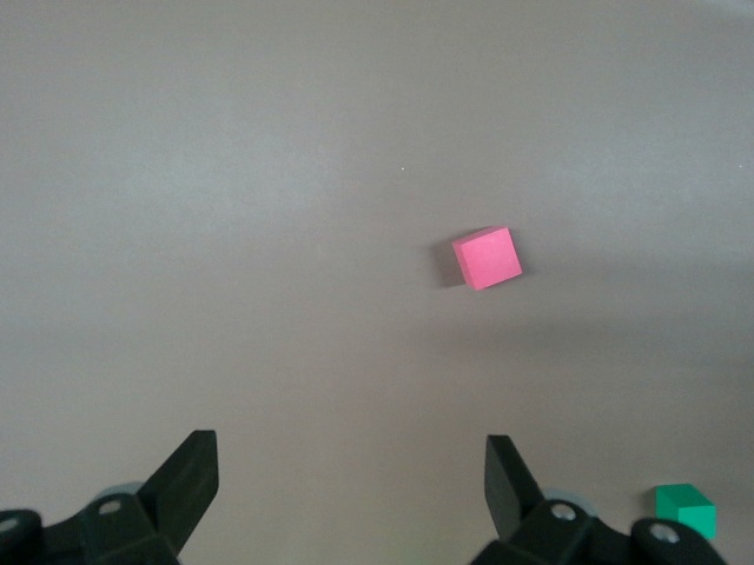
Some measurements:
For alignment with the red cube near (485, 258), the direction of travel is right.
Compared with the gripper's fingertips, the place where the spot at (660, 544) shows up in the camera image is lower.
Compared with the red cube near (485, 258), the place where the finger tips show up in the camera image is lower.
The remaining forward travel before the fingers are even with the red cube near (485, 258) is 38.3 cm.
